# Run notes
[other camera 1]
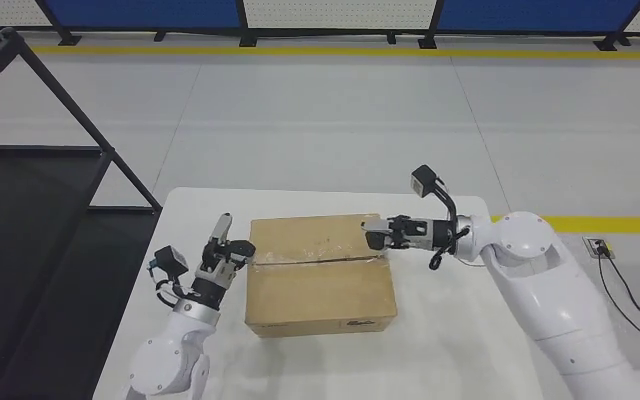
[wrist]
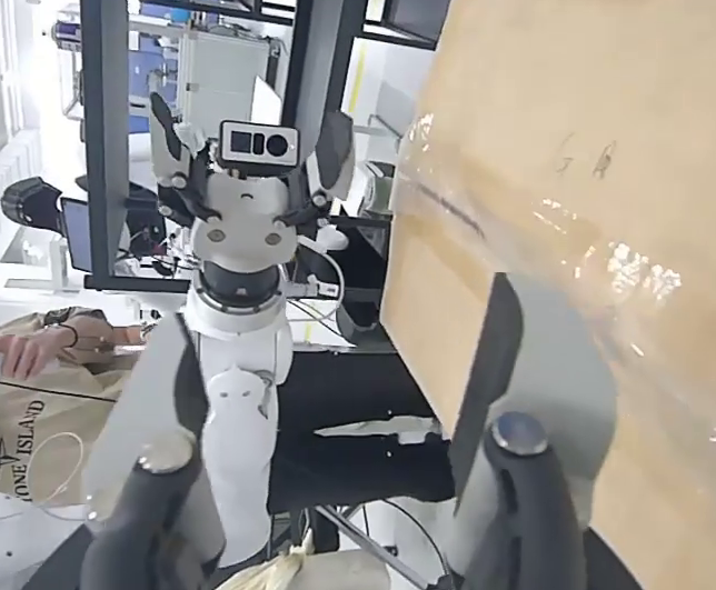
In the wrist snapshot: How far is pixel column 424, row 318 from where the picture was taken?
362 millimetres

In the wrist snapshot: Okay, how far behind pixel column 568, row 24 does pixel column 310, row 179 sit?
125 millimetres

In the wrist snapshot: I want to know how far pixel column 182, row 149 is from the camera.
330 millimetres

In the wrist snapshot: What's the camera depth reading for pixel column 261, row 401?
487 millimetres

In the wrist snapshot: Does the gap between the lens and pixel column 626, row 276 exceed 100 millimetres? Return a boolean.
true

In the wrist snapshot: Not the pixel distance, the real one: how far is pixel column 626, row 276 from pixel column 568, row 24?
119 millimetres

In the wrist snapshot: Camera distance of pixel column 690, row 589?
174 millimetres

